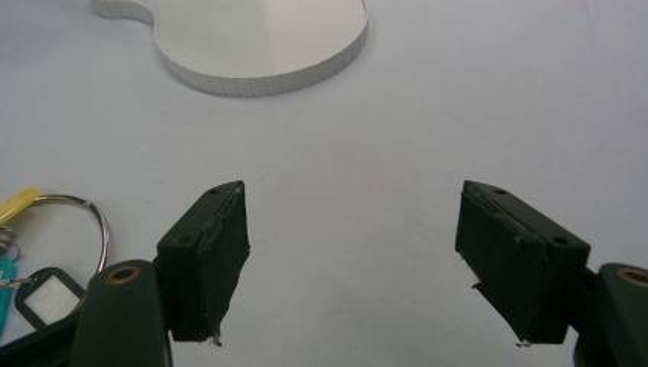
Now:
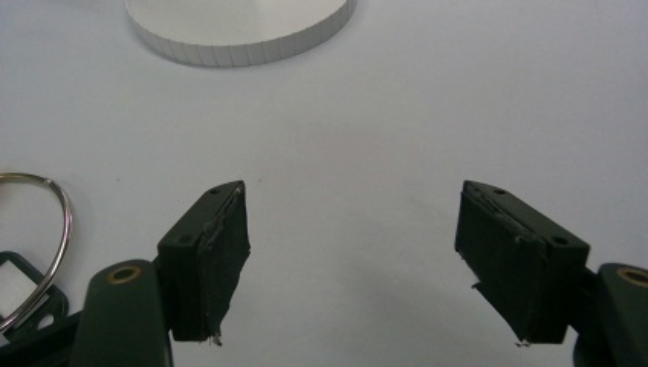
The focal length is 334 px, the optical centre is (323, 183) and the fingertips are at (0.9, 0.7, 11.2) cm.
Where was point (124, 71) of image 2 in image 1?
[153, 99]
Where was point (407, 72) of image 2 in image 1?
[415, 102]
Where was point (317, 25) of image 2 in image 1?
[331, 58]
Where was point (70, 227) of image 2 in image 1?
[108, 245]
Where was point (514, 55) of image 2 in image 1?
[516, 86]
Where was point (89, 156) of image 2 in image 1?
[123, 180]
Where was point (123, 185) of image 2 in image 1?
[153, 207]
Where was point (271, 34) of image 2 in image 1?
[288, 67]
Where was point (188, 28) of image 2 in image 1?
[213, 61]
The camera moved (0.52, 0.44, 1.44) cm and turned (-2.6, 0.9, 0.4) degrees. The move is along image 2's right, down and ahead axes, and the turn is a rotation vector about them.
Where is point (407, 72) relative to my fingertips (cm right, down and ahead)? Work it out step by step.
Same point in image 1: (415, 102)
Lens distortion: small
Without the rotation = (415, 102) rotated by (2.6, -0.9, -0.4) degrees = (410, 86)
Parallax in y = 86 - 72 = 14 px
Pixels from centre = 86 - 183 = -97 px
Depth = (focal length * move down - pixels from centre * move ahead) / parallax = (334 * 0.44 - (-97) * 1.44) / 14 = (146.96 - (-139.68)) / 14 = 286.64 / 14 = 20.5 cm
Right of the camera = (x - centre x) * depth / focal length = (407 - 323) * 20.5 / 334 = 5.2 cm
Down from the camera = (y - centre y) * depth / focal length = (72 - 183) * 20.5 / 334 = -6.8 cm
Offset = (right, down, depth) - fingertips = (5.2, -6.8, 20.5) - (0.9, 0.7, 11.2) = (4.3, -7.5, 9.3) cm
Between the fingers? no
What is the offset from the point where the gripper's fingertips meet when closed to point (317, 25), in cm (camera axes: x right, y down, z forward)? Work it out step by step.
Same point in image 1: (331, 58)
Lens distortion: small, but there's too little parallax to triangulate reliably
Depth ~ 21.3 cm
Right of the camera = (x - centre x) * depth / focal length = (317 - 323) * 21.3 / 334 = -0.4 cm
Down from the camera = (y - centre y) * depth / focal length = (25 - 183) * 21.3 / 334 = -10.1 cm
Offset = (right, down, depth) - fingertips = (-0.4, -10.1, 21.3) - (0.9, 0.7, 11.2) = (-1.3, -10.8, 10.1) cm
Between the fingers? no
